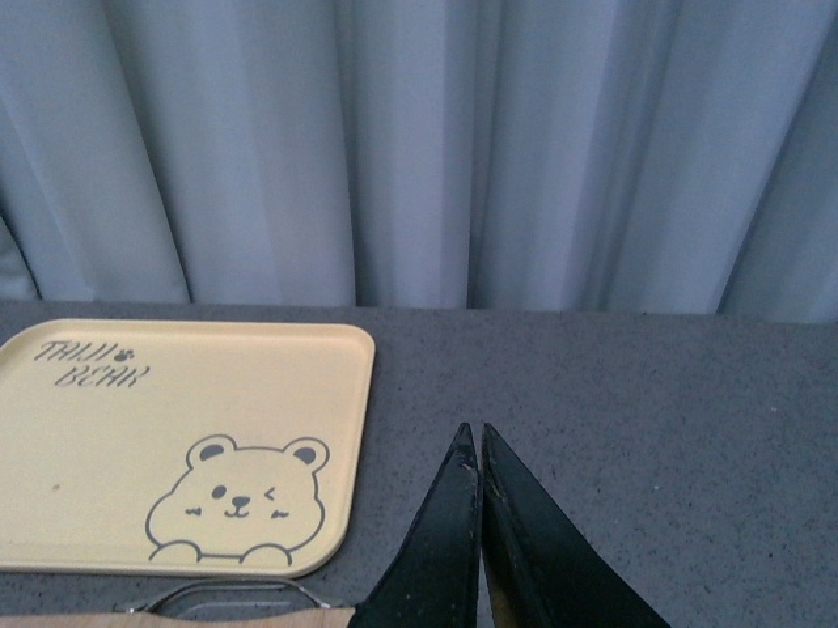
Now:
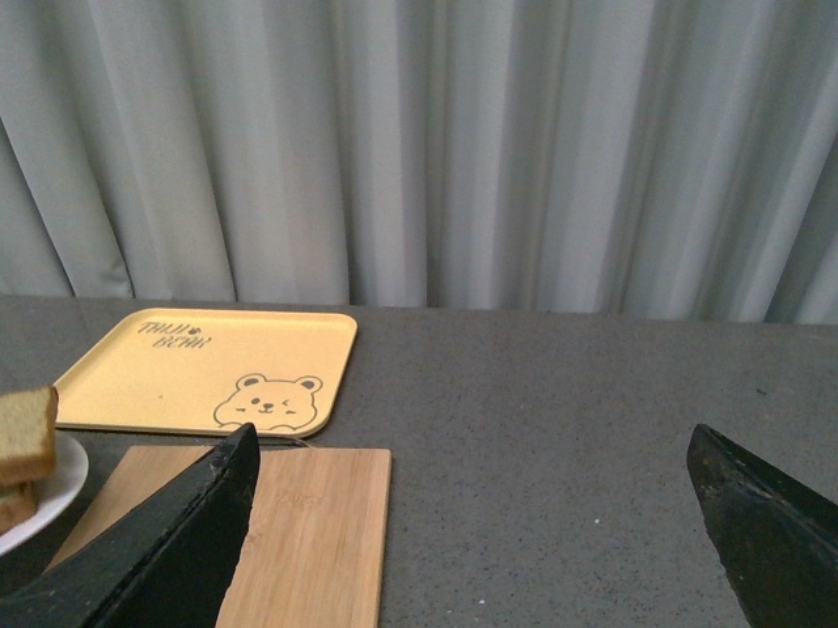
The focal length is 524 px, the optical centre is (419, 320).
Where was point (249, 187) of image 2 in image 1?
[200, 132]
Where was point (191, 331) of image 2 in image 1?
[119, 356]
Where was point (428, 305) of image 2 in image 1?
[470, 305]
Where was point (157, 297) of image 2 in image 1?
[72, 298]
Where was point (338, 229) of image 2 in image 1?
[340, 197]
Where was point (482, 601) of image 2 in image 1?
out of view
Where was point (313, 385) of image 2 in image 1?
[314, 456]
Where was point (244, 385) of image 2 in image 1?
[199, 458]
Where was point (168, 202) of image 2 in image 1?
[68, 155]
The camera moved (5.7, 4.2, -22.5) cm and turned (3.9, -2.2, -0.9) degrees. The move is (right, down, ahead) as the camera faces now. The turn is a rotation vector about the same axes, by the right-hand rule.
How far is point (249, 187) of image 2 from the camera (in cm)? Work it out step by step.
Match in image 1: (200, 132)
Lens distortion: small
Corrected for the turn = (200, 132) rotated by (-3.9, 2.2, 0.9) degrees = (230, 171)
Shift in x = 230 − 249 = -19 px
Pixels from centre = 230 − 419 = -189 px
Depth = (focal length × move right − pixels from centre × move ahead) / shift = (524 × 5.7 − (-189) × (-22.5)) / (-19) = (2986.8 − 4252.5) / (-19) = -1265.7 / (-19) = 66.6 cm
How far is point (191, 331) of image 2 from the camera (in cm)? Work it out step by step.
Match in image 1: (119, 356)
Lens distortion: small
Corrected for the turn = (119, 356) rotated by (-3.9, 2.2, 0.9) degrees = (142, 386)
Shift in y = 386 − 331 = 55 px
Pixels from centre = 386 − 320 = 66 px
Depth = (focal length × move down − pixels from centre × move ahead) / shift = (524 × 4.2 − 66 × (-22.5)) / 55 = (2200.8 − (-1485)) / 55 = 3685.8 / 55 = 67.0 cm
